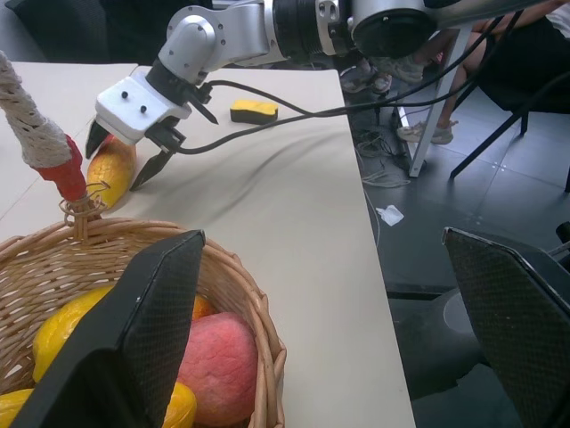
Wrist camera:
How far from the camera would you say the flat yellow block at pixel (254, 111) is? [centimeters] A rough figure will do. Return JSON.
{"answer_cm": 50}
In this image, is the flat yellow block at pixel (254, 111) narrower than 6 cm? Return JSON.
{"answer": true}
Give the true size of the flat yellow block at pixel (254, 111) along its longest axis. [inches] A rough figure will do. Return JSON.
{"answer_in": 3}
